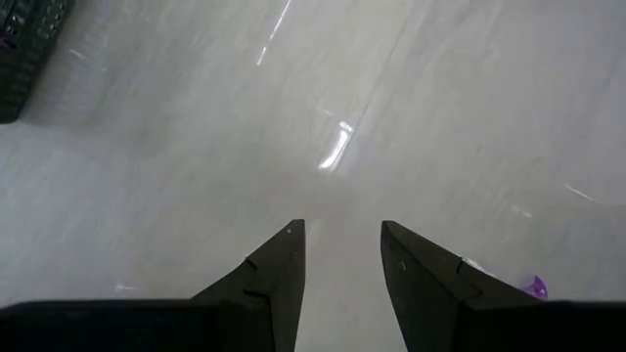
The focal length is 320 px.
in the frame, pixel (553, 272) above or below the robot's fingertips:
below
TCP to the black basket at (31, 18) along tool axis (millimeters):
93
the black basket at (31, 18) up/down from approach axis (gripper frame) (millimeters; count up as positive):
79
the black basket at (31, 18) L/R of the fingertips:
left
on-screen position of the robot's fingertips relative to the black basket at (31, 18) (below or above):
below
